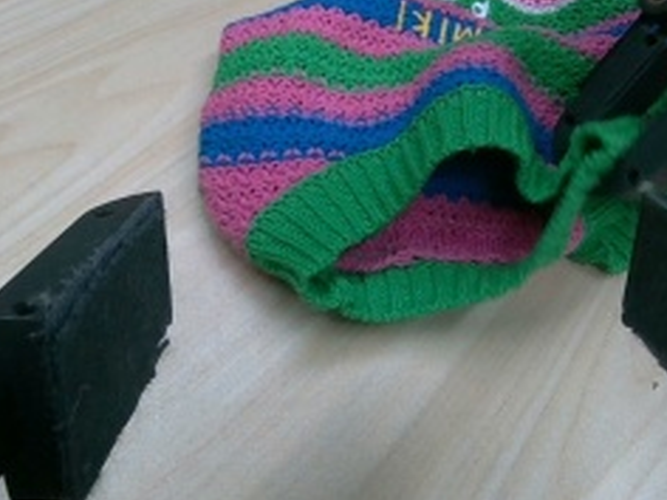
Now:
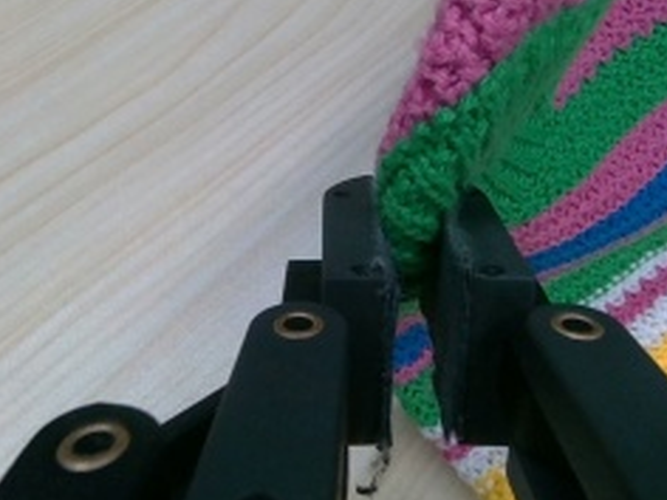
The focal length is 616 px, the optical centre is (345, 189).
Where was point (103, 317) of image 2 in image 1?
[44, 5]
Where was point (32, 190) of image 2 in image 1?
out of view
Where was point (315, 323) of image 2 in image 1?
on the gripper
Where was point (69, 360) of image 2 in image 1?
[15, 24]
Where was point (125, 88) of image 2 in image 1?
out of view
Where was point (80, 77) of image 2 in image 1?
out of view
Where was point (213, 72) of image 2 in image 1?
out of view
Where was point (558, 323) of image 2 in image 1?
on the gripper
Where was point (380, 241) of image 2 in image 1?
on the gripper
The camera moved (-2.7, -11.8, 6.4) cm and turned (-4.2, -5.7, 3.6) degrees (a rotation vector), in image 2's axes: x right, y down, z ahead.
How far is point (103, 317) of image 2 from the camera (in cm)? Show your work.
In image 1: (44, 5)
Lens distortion: small
Without the rotation = (44, 5) rotated by (4.2, 5.7, -3.6) degrees = (99, -19)
Disparity in y = -19 − 317 = -336 px
Pixels from centre = -19 − 189 = -208 px
Depth = (focal length × move down − pixels from centre × move ahead) / disparity = (616 × (-11.8) − (-208) × 6.4) / (-336) = (-7268.8 − (-1331.2)) / (-336) = -5937.6 / (-336) = 17.7 cm
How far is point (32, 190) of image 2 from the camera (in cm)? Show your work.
In image 1: out of view, so can't triangulate
Depth ≈ 19.9 cm
